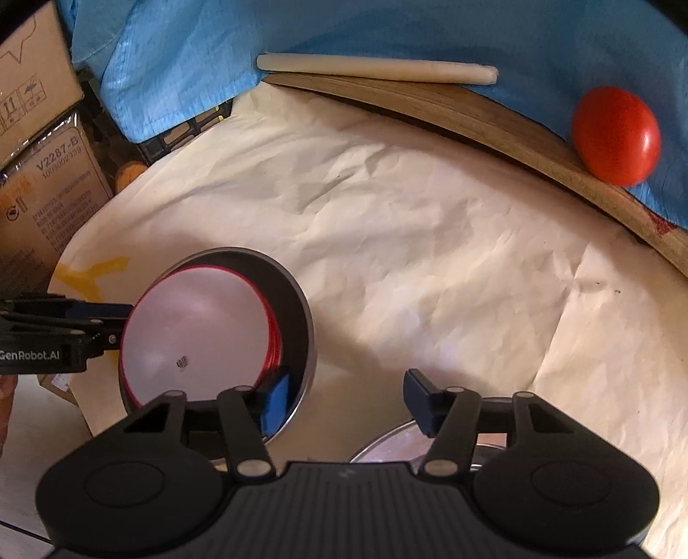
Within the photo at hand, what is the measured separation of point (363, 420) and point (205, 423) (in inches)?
4.37

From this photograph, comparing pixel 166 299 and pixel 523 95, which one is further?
pixel 523 95

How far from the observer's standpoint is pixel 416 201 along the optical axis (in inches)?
9.51

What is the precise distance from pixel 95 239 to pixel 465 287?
330 mm

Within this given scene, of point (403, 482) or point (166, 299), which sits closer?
point (403, 482)

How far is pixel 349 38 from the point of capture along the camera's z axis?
22.9 cm

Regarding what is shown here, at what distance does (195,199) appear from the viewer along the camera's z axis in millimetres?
256

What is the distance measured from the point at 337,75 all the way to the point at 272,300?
230 millimetres

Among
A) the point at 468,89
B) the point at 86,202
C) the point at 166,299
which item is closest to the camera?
the point at 166,299

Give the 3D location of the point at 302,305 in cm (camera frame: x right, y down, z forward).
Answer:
(-2.2, 0.4, 15.7)

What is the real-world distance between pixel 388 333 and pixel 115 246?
25.1 cm

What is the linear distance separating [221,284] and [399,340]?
109 millimetres

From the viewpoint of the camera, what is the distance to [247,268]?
0.170 meters

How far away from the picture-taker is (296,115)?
1.003 feet

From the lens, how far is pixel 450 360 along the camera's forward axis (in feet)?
0.597

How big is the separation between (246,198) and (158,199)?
0.099m

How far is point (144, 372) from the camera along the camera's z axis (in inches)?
4.78

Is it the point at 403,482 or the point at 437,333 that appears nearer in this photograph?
the point at 403,482

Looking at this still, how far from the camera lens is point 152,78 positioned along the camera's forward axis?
20.8 centimetres

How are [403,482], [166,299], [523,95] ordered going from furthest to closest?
[523,95] > [166,299] > [403,482]

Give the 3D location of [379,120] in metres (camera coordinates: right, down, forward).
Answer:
(0.033, -0.178, 0.283)

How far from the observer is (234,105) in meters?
0.313

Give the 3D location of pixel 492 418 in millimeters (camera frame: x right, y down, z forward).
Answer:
(42, 35, 81)
